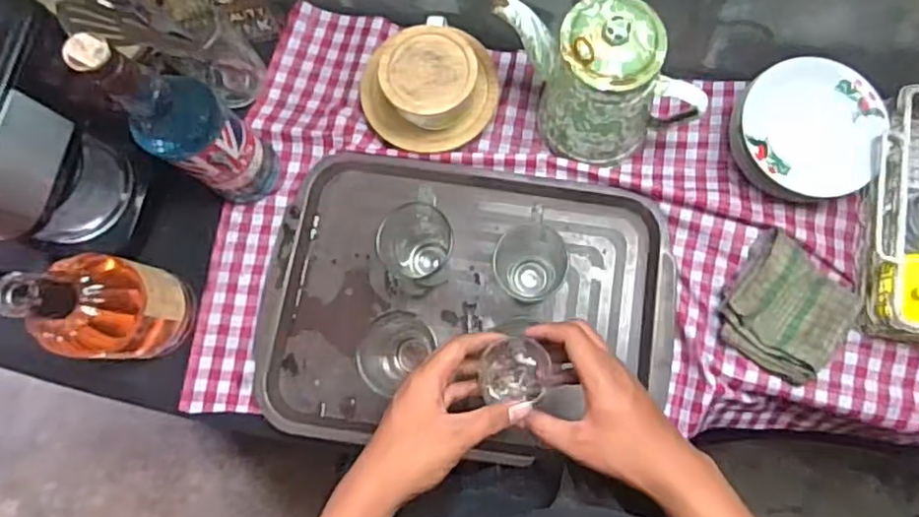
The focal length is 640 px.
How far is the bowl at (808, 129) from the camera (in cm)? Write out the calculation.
Edges: (729, 129), (888, 129)
Actual size ≈ 17.2 cm
Size in the image = 888 - 729 = 159 px
Distance = focal length × actual size / size in the image = 640 × 17.2 / 159 = 69.2 cm
